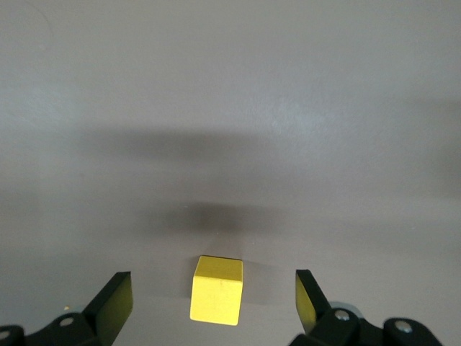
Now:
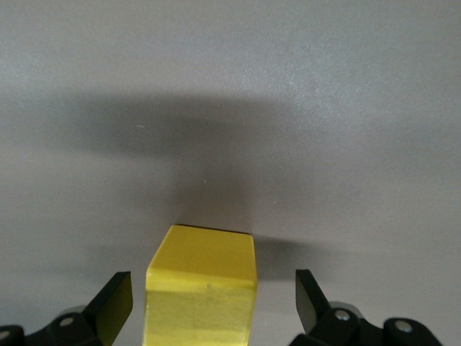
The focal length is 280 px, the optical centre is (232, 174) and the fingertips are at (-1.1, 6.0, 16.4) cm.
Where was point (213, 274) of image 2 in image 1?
[223, 278]
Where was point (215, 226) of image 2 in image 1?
[223, 256]
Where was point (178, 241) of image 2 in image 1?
[205, 264]
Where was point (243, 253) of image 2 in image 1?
[237, 269]
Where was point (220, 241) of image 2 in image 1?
[225, 263]
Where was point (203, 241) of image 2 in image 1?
[217, 263]
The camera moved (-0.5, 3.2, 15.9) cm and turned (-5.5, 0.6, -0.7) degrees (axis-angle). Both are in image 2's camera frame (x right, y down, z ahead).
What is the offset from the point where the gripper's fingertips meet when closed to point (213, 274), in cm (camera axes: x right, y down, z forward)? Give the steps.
In image 1: (223, 278)
Lens distortion: small, but the shift is too small to rely on once the turn is undone
Estimated depth ≈ 12.4 cm
Right of the camera = (x − centre x) × depth / focal length = (213 − 232) × 12.4 / 280 = -0.8 cm
Down from the camera = (y − centre y) × depth / focal length = (274 − 174) × 12.4 / 280 = 4.4 cm
Offset = (right, down, depth) − fingertips = (-0.8, 4.4, 12.4) − (-1.1, 6.0, 16.4) = (0.3, -1.6, -4.0) cm
Between the fingers? no
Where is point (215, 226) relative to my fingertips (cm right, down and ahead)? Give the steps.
In image 1: (223, 256)
Lens distortion: small
With the camera's turn undone = (223, 256) rotated by (5.5, -0.6, 0.7) degrees = (219, 227)
Parallax in x = 219 − 215 = 4 px, too small to triangulate
Estimated depth ≈ 16.6 cm
Right of the camera = (x − centre x) × depth / focal length = (215 − 232) × 16.6 / 280 = -1.0 cm
Down from the camera = (y − centre y) × depth / focal length = (226 − 174) × 16.6 / 280 = 3.1 cm
Offset = (right, down, depth) − fingertips = (-1.0, 3.1, 16.6) − (-1.1, 6.0, 16.4) = (0.1, -2.9, 0.2) cm
Between the fingers? no
